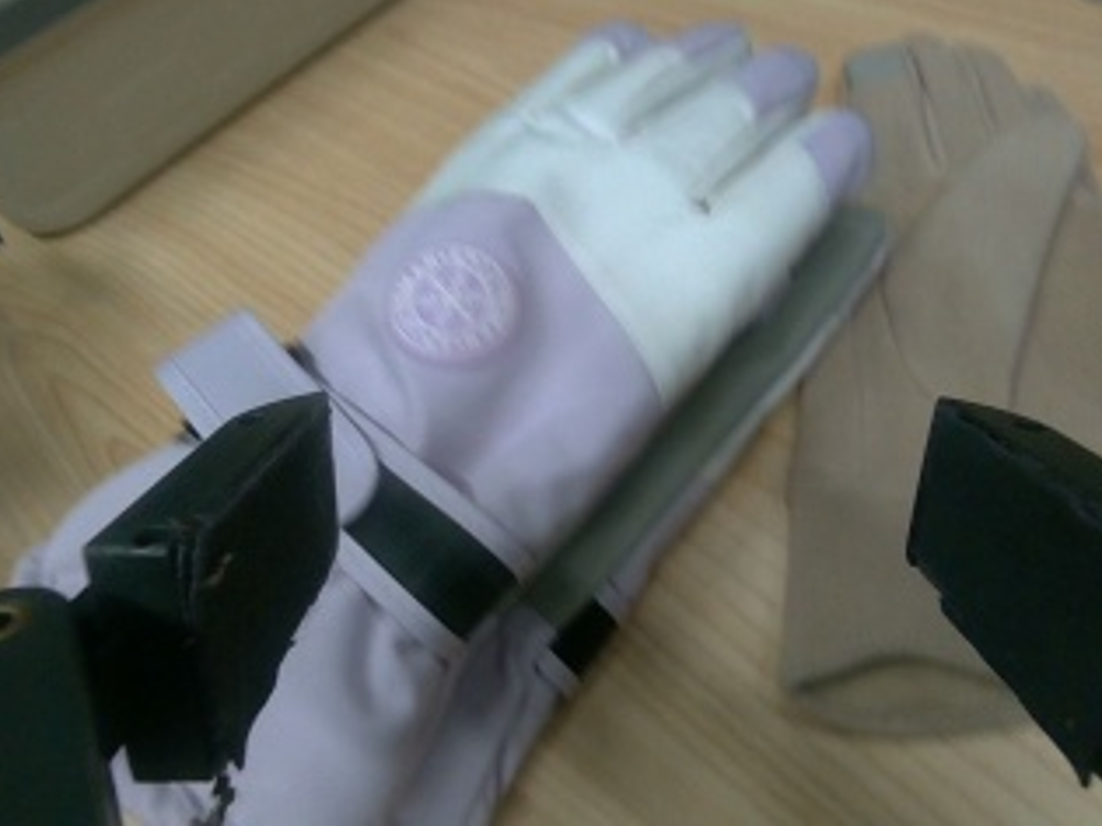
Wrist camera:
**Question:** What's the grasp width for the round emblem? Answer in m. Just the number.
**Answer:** 0.028

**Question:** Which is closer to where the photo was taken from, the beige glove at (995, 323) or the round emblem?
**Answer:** round emblem

